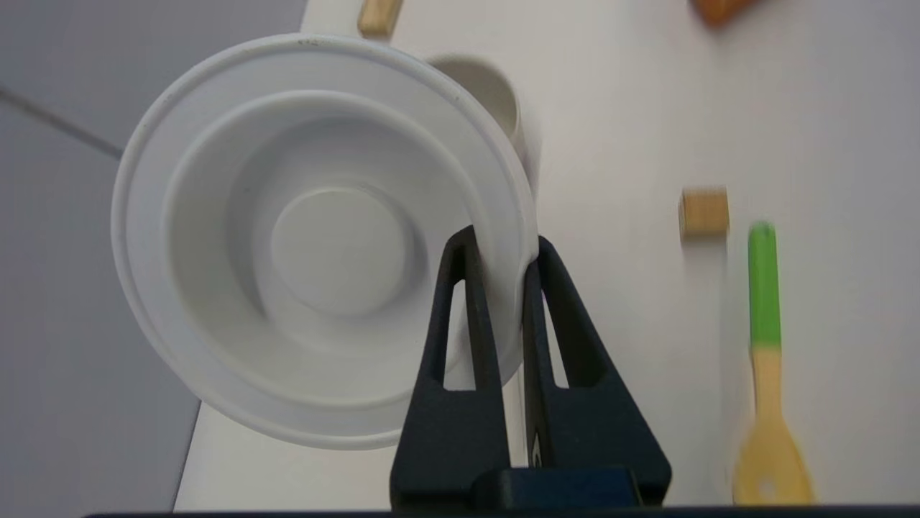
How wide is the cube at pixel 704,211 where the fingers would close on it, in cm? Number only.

3.1

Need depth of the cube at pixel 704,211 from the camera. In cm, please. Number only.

30.9

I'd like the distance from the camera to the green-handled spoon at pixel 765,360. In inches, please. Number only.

10.9

